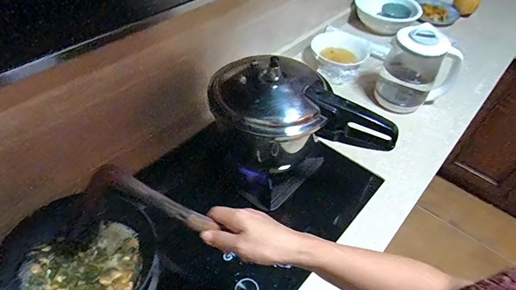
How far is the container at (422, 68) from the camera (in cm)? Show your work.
Opposite edges: (437, 28), (395, 113)
True size ≈ 26.3 cm
Size in the image = sqrt((437 - 395)^2 + (113 - 28)^2) = 95 px
Focal length ≈ 340 px
Depth = focal length * true size / size in the image = 340 * 26.3 / 95 = 94.1 cm
